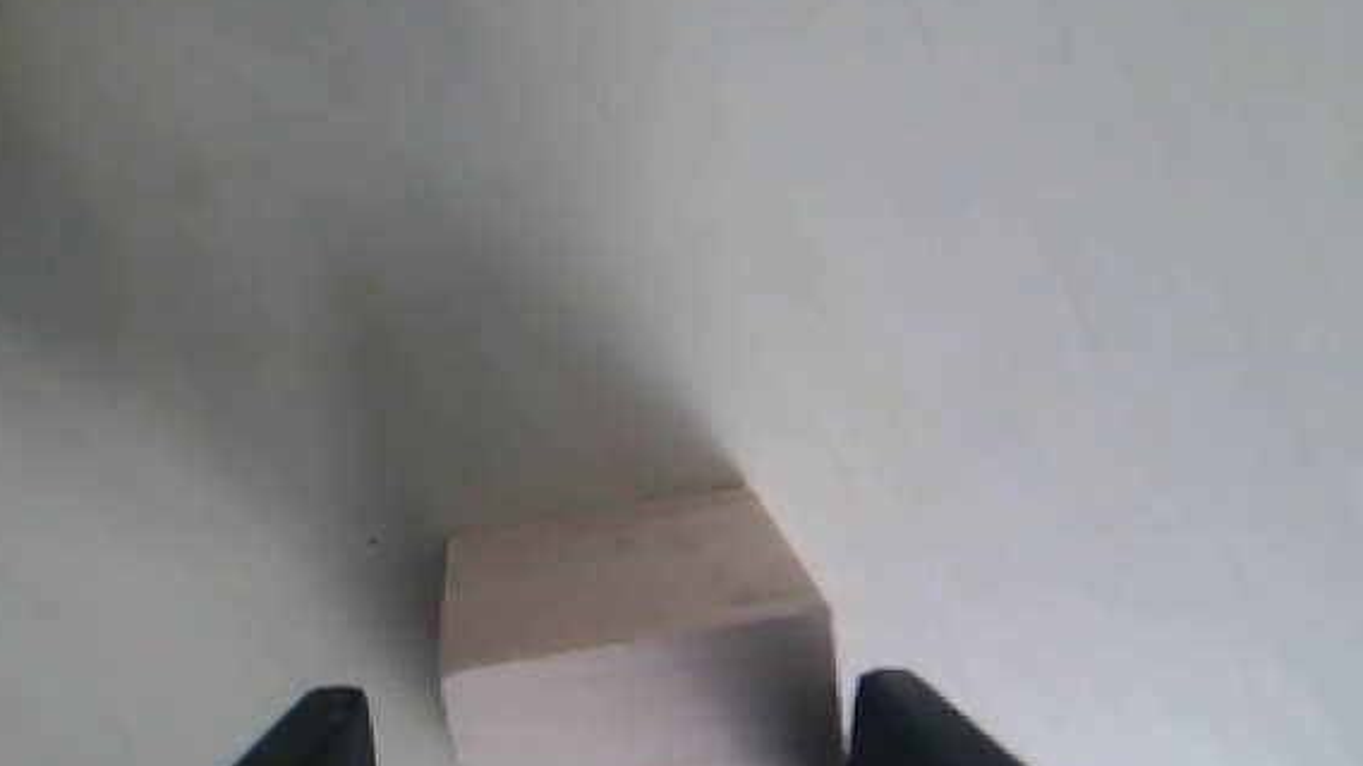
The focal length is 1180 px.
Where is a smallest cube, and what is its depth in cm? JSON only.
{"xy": [640, 654], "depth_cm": 11.7}
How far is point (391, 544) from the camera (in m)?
0.152
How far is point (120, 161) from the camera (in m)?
0.136
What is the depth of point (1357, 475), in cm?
16.3
